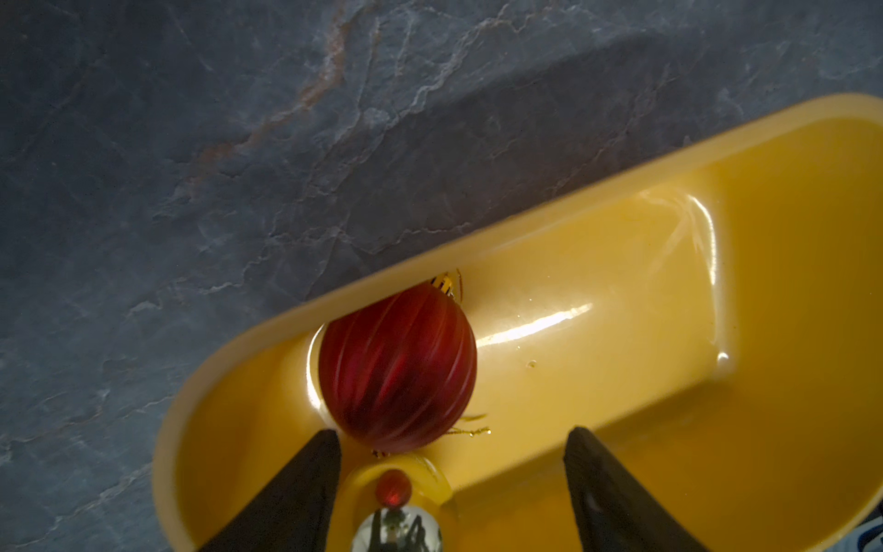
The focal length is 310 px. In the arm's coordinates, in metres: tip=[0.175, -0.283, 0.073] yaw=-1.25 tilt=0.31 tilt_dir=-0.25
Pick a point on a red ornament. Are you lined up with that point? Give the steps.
Red ornament: at (393, 484)
Going straight down, the gripper lands at: (442, 433)
Error right in the picture ~ -0.018 m
Error up in the picture ~ -0.037 m
Picture right, in the arm's axes = (cos(yaw), sin(yaw)) = (cos(-1.25), sin(-1.25)) = (0.315, -0.949)
Picture up, in the arm's axes = (-sin(yaw), cos(yaw)) = (0.949, 0.315)
Move = error right * picture right + error up * picture up = -0.018 * (0.315, -0.949) + (-0.037) * (0.949, 0.315) = (-0.041, 0.005) m
New position = tip + move = (0.175, -0.283) + (-0.041, 0.005) = (0.134, -0.278) m
Length of the move = sqrt((-0.041)**2 + 0.005**2) = 0.041 m
Lined up (within 0.02 m)? 0.041 >= 0.02, so no
